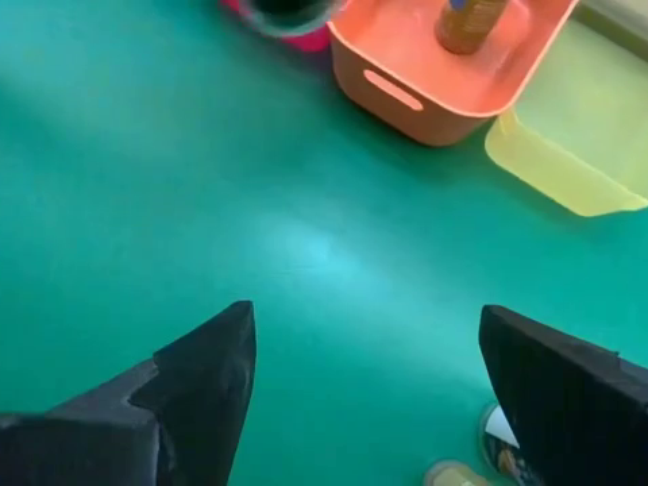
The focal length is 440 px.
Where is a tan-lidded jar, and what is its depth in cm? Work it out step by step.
Location: (470, 26)
Edge pixels: (436, 27), (493, 27)
Size in pixels = 493 - 436 = 57 px
Real size ~ 4.5 cm
Depth = focal length * real size / size in pixels = 440 * 4.5 / 57 = 34.7 cm
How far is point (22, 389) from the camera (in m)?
0.294
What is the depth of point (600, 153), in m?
0.364
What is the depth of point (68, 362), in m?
0.300
